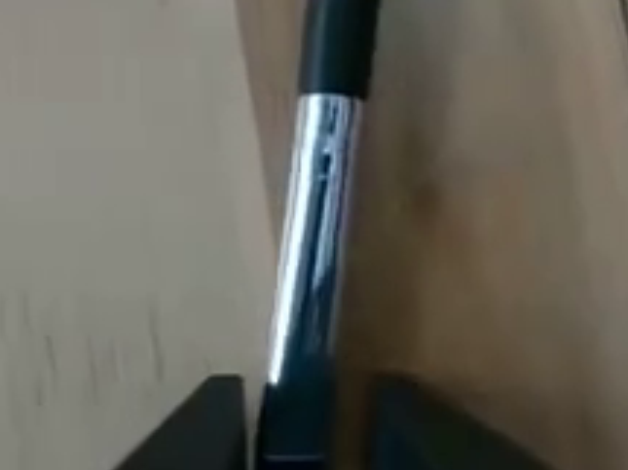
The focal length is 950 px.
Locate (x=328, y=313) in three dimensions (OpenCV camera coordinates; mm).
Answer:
(1, 8, 92)

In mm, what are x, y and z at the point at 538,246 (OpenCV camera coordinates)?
(22, 1, 97)

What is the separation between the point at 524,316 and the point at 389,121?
0.024 m

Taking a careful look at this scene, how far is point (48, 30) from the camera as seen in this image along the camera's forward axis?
0.102m

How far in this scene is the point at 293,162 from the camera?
0.093m

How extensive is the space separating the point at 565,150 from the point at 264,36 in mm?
33

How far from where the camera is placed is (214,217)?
99 mm

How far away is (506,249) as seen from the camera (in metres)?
0.097

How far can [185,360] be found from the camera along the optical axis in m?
0.100

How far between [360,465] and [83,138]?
46 mm

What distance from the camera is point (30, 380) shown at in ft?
0.336

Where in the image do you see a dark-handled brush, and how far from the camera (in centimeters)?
[316,167], 9.2 centimeters

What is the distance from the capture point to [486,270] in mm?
97

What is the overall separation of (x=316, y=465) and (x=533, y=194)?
0.034 metres

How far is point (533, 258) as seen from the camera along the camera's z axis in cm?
9.7
